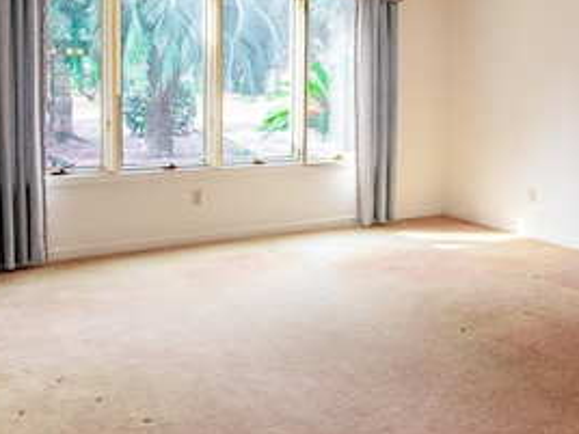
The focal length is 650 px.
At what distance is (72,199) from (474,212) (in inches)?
135

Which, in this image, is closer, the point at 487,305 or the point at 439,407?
the point at 439,407

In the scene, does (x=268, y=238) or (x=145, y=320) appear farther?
(x=268, y=238)

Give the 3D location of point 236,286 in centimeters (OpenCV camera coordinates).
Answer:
(-31, 41, 419)

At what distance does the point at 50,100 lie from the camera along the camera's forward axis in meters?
4.57

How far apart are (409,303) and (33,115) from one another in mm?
2714

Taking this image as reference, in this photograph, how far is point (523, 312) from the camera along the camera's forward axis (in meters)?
3.63

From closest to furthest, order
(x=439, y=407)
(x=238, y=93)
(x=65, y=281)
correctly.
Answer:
(x=439, y=407) < (x=65, y=281) < (x=238, y=93)

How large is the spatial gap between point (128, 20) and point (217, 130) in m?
1.05

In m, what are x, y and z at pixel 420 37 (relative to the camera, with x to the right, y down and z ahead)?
(1.22, -1.67, 5.80)

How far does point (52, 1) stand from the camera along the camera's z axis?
445 cm

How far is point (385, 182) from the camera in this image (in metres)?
5.83

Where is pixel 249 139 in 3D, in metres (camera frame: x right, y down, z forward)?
(-0.31, -0.66, 5.36)

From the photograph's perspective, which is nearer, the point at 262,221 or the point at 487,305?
the point at 487,305

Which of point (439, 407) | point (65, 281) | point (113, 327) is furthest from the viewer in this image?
point (65, 281)

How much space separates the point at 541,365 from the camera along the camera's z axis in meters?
2.95

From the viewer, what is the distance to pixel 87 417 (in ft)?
8.67

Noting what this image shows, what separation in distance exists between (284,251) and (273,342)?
1.70 m

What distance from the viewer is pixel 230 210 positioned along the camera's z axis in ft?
17.4

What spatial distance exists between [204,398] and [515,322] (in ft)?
5.58

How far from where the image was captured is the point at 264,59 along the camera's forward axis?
17.3 ft

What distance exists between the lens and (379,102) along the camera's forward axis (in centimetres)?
559

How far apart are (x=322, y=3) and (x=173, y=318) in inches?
121
